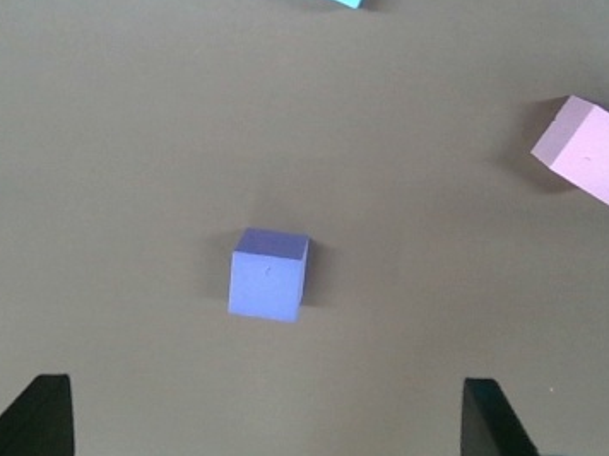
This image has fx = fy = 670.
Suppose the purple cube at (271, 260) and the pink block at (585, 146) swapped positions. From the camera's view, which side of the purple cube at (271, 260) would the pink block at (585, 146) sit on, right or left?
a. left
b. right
a
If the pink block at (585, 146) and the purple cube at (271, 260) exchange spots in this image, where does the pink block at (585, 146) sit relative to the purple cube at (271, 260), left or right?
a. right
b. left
b
